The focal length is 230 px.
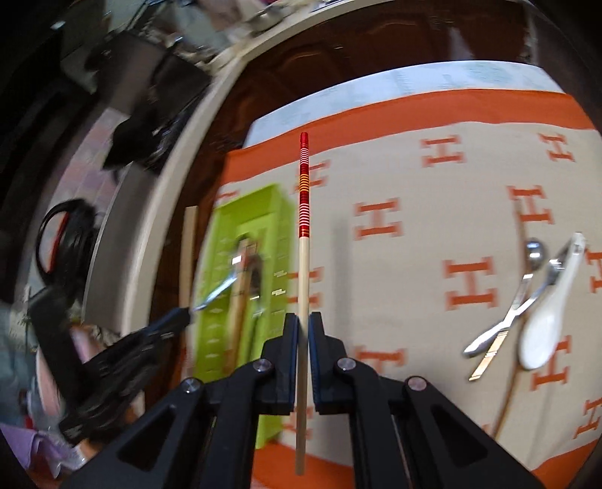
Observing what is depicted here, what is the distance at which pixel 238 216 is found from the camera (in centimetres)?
33.2

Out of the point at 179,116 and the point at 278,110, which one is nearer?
the point at 278,110

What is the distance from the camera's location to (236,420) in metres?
0.050

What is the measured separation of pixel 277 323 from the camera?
0.232m

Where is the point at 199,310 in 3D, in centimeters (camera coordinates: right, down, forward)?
(-13.1, 6.6, 27.0)

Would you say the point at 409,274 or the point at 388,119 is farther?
the point at 388,119

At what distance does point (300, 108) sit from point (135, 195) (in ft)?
1.281

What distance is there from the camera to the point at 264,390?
70 mm

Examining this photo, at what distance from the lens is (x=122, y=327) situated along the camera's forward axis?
1.117 feet

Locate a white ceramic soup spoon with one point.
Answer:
(544,324)

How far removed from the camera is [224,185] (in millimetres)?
403

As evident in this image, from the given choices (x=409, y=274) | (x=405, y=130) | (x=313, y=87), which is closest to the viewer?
(x=409, y=274)

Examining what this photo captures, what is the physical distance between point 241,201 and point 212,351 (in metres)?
0.208

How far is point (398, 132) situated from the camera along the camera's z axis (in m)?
0.243

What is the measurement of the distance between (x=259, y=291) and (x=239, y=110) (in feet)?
2.095

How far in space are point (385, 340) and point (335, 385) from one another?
5.35 inches

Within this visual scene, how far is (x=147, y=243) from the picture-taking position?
36.4cm

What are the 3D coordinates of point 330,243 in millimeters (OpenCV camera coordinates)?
(31, -17, 252)
